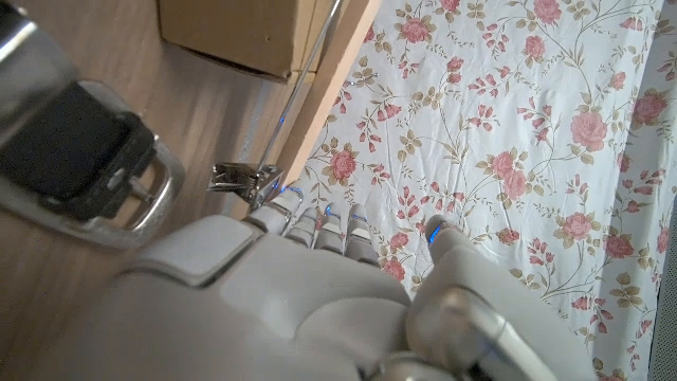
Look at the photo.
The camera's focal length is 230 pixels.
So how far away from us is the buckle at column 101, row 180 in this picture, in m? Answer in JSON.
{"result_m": 0.095}
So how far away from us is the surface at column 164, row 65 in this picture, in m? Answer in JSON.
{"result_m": 0.125}
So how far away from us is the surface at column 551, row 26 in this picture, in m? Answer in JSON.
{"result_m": 0.551}
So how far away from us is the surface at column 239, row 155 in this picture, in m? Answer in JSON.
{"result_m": 0.232}
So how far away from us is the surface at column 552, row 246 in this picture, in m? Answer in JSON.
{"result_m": 0.525}
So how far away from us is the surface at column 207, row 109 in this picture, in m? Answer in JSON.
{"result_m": 0.168}
